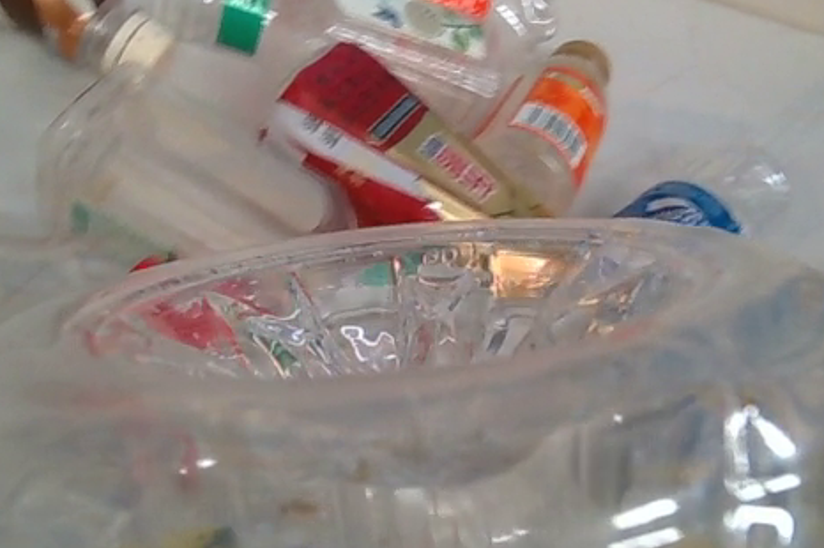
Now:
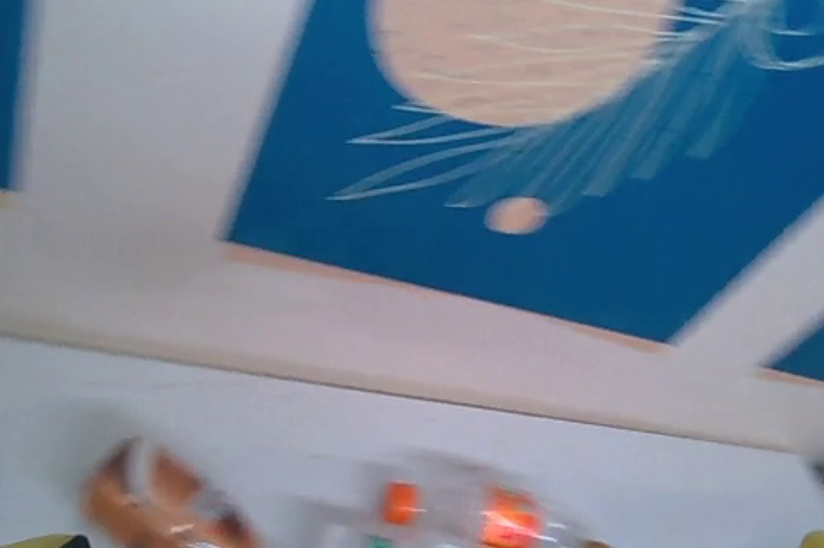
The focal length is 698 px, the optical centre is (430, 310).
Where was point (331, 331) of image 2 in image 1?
out of view
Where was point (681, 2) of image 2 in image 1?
out of view
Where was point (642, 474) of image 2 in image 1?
[639, 19]
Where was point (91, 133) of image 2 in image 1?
out of view
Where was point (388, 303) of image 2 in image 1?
out of view
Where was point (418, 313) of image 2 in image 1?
out of view
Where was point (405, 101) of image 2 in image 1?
out of view
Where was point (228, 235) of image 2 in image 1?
out of view
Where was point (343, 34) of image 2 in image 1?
out of view
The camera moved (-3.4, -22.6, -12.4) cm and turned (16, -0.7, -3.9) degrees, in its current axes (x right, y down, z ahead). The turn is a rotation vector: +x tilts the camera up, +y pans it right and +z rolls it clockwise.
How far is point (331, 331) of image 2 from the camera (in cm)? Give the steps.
In image 1: out of view, so can't triangulate
Depth by eye ≈ 56.2 cm
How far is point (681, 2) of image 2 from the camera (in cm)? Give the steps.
In image 1: out of view, so can't triangulate
Depth by eye ≈ 39.4 cm
